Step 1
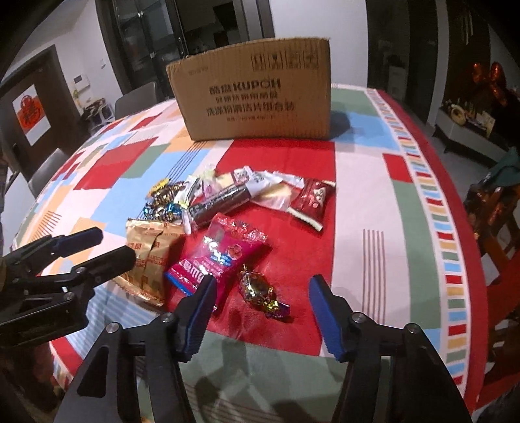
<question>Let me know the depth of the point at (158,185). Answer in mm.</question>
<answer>228 millimetres.</answer>
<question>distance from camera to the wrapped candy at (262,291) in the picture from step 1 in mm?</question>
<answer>132 millimetres.</answer>
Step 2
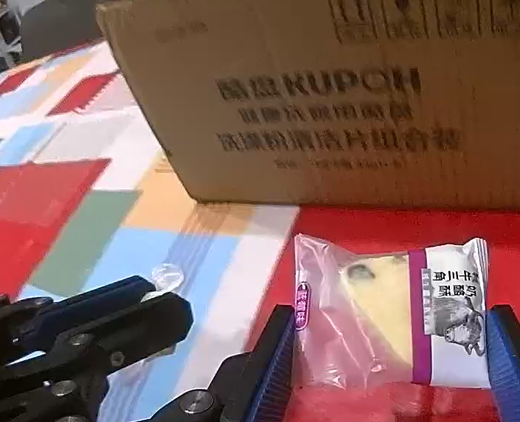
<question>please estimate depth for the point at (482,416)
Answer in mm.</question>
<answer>156 millimetres.</answer>
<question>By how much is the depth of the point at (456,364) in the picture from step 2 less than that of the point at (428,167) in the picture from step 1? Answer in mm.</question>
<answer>109 millimetres.</answer>
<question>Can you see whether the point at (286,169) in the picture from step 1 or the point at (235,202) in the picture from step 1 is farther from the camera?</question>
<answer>The point at (286,169) in the picture from step 1.</answer>
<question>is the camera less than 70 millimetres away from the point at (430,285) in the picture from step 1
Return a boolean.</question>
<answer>False</answer>
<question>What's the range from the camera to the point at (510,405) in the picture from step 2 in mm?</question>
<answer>79 millimetres.</answer>
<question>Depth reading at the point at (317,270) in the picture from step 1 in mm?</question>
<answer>154 millimetres.</answer>
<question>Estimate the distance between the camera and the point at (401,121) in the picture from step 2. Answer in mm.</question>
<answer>200 millimetres.</answer>
